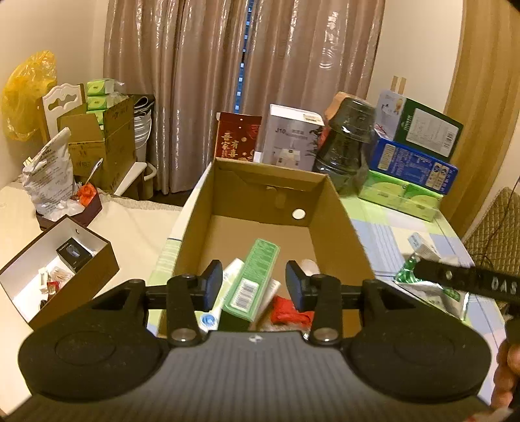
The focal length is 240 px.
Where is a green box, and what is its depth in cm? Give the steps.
Position in the image: (257, 276)
Opposite edges: (238, 273), (268, 285)
Span in pixels = sqrt((268 - 238)**2 + (285 - 273)**2) = 32 px
Actual span ~ 3.2 cm
Distance = focal length * actual span / span in pixels = 240 * 3.2 / 32 = 24.0 cm
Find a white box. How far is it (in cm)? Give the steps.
Position in the image: (292, 136)
Opposite edges: (265, 133), (317, 143)
Span in pixels = sqrt((317 - 265)**2 + (143 - 133)**2) = 53 px
Actual span ~ 12.9 cm
Distance = focal length * actual span / span in pixels = 240 * 12.9 / 53 = 58.4 cm
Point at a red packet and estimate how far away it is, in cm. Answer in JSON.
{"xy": [286, 312], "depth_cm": 31.1}
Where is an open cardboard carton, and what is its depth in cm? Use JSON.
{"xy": [328, 208], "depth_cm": 40.6}
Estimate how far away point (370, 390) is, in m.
0.037
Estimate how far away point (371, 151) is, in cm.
58.5
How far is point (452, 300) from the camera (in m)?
0.328
